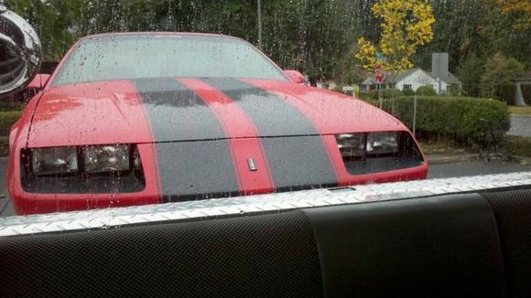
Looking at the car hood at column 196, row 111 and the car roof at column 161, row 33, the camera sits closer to the car hood.
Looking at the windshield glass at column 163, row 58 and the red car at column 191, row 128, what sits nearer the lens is the red car.
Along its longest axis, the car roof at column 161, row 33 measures 0.97 m.
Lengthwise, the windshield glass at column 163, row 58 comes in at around 1.18 m.
